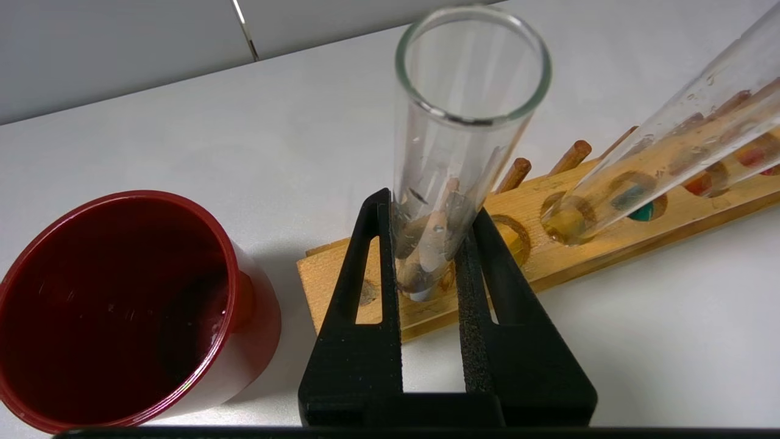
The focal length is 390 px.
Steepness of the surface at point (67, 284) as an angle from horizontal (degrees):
82°
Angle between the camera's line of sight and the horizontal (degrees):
68°
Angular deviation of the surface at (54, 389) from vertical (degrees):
5°
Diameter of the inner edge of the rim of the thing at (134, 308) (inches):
3.0 inches
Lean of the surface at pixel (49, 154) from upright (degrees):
90°
